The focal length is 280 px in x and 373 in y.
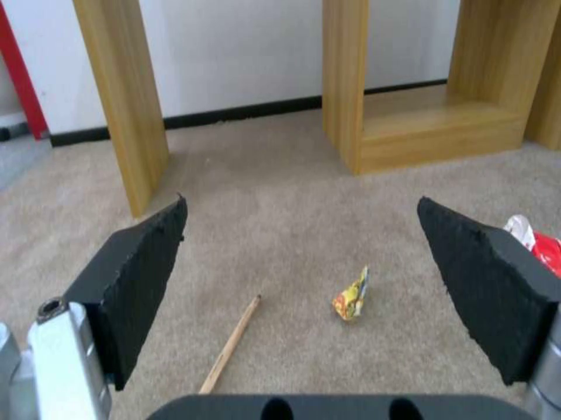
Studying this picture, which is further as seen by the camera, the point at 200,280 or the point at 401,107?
the point at 401,107

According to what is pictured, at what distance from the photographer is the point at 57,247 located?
0.750 meters

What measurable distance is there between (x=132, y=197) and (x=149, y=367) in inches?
17.43

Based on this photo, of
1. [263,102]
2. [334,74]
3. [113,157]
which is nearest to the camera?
[334,74]

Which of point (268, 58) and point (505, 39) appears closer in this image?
point (505, 39)

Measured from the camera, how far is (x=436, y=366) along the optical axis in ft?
1.466

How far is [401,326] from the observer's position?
502mm

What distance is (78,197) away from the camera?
3.091 feet

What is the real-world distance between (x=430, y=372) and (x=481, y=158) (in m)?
0.706

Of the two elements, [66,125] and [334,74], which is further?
[66,125]

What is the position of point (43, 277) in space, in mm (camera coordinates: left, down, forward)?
(562, 120, 666)

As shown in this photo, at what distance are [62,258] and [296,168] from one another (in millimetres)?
685

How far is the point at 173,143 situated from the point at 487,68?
1.243 m

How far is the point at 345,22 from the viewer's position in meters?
0.831

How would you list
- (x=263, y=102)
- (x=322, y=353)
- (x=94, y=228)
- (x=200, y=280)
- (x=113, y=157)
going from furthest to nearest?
(x=263, y=102), (x=113, y=157), (x=94, y=228), (x=200, y=280), (x=322, y=353)

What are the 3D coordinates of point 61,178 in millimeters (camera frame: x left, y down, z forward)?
(828, -89, 1062)

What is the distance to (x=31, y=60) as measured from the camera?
3.948 ft

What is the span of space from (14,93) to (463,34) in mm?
2093

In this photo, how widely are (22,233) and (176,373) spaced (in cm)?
68.5

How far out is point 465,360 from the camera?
0.449 meters

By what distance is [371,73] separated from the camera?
140.5 cm

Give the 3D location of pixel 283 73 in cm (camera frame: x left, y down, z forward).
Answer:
(-1.2, -49.1, 135.5)

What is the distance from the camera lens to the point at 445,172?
0.865m
